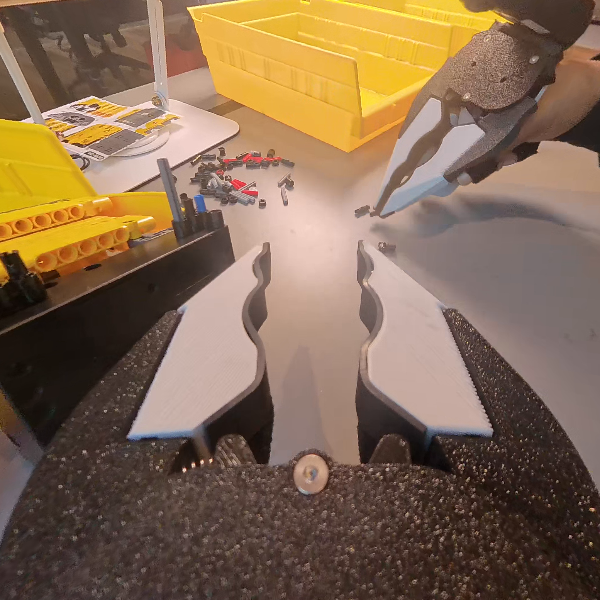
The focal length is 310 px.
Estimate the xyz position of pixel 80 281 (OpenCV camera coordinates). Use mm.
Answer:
(-76, -8, 116)

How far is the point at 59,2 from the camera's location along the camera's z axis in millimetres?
1457

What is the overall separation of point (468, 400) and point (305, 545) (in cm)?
4.4

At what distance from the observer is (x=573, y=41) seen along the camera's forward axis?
0.19 meters

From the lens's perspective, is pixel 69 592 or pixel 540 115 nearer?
pixel 69 592

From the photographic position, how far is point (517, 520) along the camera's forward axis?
48mm

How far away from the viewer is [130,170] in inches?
13.39

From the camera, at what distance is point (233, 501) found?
5.2 centimetres

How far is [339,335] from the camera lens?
8.76 inches

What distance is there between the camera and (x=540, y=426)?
0.205 feet

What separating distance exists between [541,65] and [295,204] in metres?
0.21

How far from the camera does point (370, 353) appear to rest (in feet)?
0.26

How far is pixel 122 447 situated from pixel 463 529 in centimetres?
6.1

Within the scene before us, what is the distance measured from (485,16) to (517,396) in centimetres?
72.1

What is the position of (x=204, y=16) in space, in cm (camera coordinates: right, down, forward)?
(-11.8, -36.3, 37.8)

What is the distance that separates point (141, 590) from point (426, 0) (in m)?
0.80

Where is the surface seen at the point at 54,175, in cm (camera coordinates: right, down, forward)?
(-16.4, -8.6, 21.6)

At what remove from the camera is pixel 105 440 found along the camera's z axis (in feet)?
0.22
